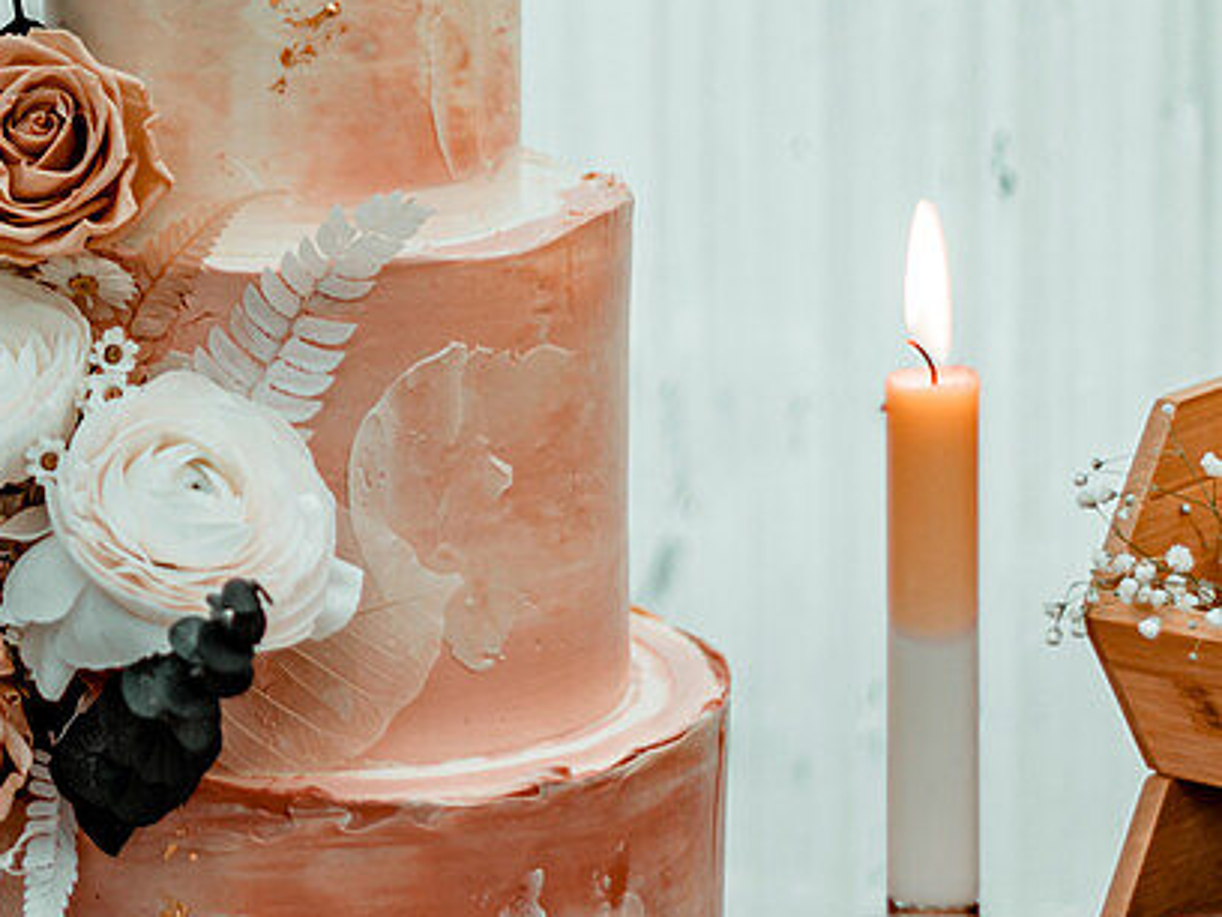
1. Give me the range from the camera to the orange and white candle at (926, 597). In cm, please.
123.1
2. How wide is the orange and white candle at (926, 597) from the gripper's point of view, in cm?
2.0
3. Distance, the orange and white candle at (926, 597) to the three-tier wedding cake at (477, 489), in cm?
12.5
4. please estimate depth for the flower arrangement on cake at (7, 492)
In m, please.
1.288
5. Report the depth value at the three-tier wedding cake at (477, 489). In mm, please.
1302
